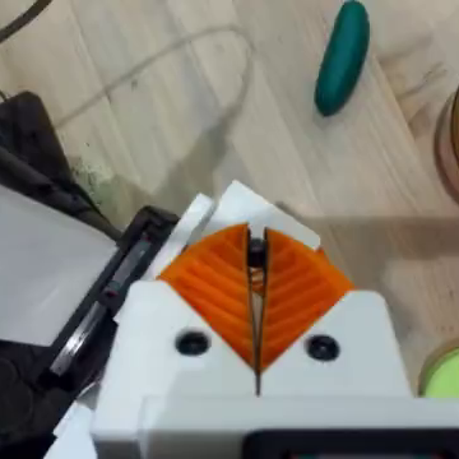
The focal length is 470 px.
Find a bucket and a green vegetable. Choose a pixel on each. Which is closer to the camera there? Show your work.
Bucket: at (458, 144), depth ~ 29.8 cm
Green vegetable: at (343, 56), depth ~ 36.1 cm
Depths: 29.8 < 36.1
Closer: bucket
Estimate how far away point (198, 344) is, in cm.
12.1
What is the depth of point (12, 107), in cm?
42.2
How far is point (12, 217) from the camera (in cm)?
17.2
